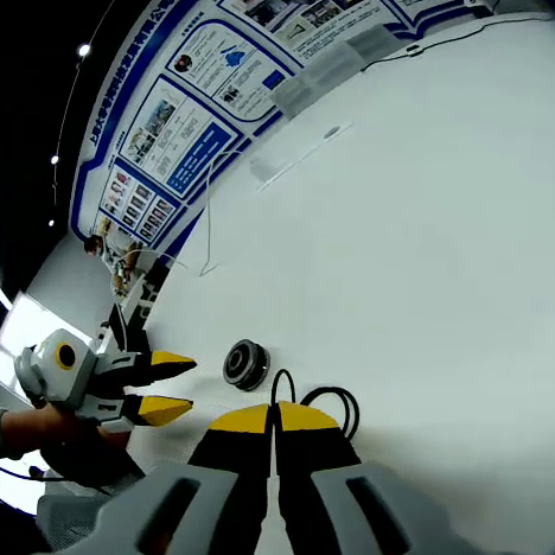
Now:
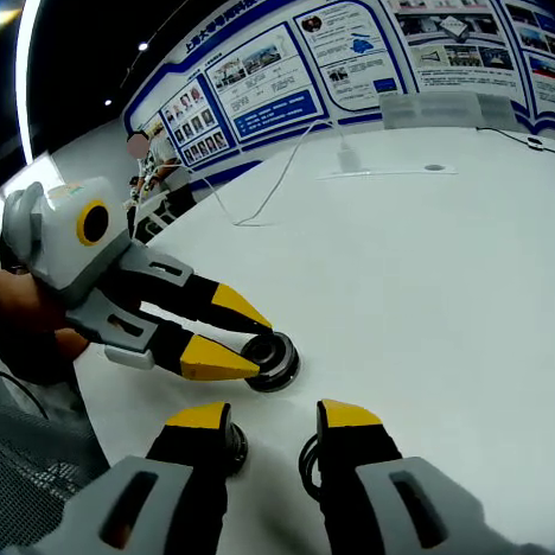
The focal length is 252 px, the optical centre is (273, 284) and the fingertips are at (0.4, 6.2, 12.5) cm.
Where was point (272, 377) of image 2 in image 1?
[246, 374]
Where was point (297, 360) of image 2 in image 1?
[262, 352]
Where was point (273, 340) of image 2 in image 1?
[239, 348]
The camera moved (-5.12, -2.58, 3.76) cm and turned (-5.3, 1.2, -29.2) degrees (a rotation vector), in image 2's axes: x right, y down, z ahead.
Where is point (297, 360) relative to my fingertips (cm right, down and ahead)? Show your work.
Same point in image 1: (262, 352)
Lens distortion: small
With the camera's turn undone = (262, 352) rotated by (5.3, -1.2, 29.2) degrees = (232, 314)
Shift in x = 232 − 297 = -65 px
Pixels from centre = 232 − 273 = -41 px
Depth = (focal length × move right − pixels from centre × move ahead) ÷ shift = (252 × (-5.12) − (-41) × 3.76) ÷ (-65) = (-1290.24 − (-154.16)) ÷ (-65) = -1136.08 ÷ (-65) = 17.5 cm
Right of the camera ≈ 1.7 cm
Down from the camera ≈ 5.5 cm
Offset = (right, down, depth) − fingertips = (1.7, 5.5, 17.5) − (0.4, 6.2, 12.5) = (1.3, -0.7, 5.0) cm
Would the fingertips close on that exact spot? no
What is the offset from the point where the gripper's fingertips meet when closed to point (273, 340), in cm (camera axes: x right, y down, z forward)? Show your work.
Same point in image 1: (239, 348)
Lens distortion: small
With the camera's turn undone = (239, 348) rotated by (5.3, -1.2, 29.2) degrees = (214, 299)
Shift in x = 214 − 273 = -59 px
Pixels from centre = 214 − 273 = -59 px
Depth = (focal length × move right − pixels from centre × move ahead) ÷ shift = (252 × (-5.12) − (-59) × 3.76) ÷ (-59) = (-1290.24 − (-221.84)) ÷ (-59) = -1068.4 ÷ (-59) = 18.1 cm
Right of the camera = (x − centre x) × depth ÷ focal length = (273 − 273) × 18.1 ÷ 252 = 0.0 cm
Down from the camera = (y − centre y) × depth ÷ focal length = (340 − 284) × 18.1 ÷ 252 = 4.0 cm
Offset = (right, down, depth) − fingertips = (0.0, 4.0, 18.1) − (0.4, 6.2, 12.5) = (-0.4, -2.2, 5.6) cm
Would the fingertips close on that exact spot? no
